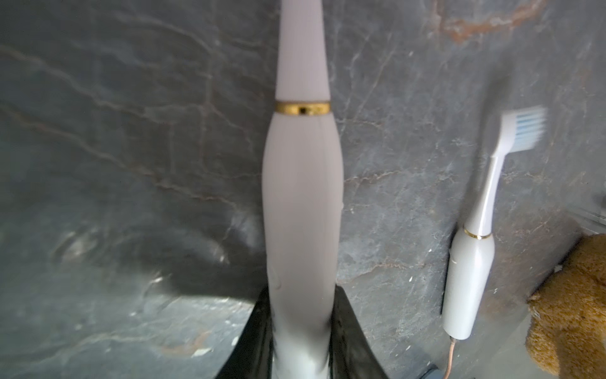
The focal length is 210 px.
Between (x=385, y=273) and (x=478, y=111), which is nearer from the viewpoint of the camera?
(x=478, y=111)

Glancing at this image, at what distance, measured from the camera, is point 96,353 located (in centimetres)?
7.0

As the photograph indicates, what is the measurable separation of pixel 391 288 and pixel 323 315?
0.087 metres

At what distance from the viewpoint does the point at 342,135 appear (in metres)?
0.075

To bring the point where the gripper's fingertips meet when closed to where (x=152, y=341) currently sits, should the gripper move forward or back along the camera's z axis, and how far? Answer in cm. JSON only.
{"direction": "back", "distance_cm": 1.8}

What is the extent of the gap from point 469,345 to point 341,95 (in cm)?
46.6

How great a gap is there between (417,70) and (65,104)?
10.1 centimetres

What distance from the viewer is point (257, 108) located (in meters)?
0.060

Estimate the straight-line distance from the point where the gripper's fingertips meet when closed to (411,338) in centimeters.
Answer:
17.1

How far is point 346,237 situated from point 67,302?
9.6 cm

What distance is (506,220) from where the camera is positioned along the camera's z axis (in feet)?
0.588

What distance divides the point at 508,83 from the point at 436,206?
0.213ft

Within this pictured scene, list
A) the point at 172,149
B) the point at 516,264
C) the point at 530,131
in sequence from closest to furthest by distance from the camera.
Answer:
the point at 172,149 < the point at 530,131 < the point at 516,264

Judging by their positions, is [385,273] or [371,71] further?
[385,273]

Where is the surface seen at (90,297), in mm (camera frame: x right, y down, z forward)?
(-62, 32, 62)

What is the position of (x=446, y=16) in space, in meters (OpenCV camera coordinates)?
(0.050, -0.054, 0.074)

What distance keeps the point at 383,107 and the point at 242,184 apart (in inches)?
2.22

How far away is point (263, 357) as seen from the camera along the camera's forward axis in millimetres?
70

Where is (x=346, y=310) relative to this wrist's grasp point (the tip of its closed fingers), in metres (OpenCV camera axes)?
(0.017, -0.005, -0.016)

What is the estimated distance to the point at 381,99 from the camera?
76 mm

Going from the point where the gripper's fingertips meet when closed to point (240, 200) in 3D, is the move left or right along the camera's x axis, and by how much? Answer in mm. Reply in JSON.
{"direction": "left", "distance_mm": 20}

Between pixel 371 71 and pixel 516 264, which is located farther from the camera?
pixel 516 264

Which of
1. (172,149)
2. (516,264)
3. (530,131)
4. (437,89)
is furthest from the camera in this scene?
(516,264)

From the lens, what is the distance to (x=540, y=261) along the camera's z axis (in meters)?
0.319

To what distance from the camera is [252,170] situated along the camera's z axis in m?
0.067

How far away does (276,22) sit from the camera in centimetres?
5.4

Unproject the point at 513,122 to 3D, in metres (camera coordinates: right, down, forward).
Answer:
(0.102, -0.027, 0.102)
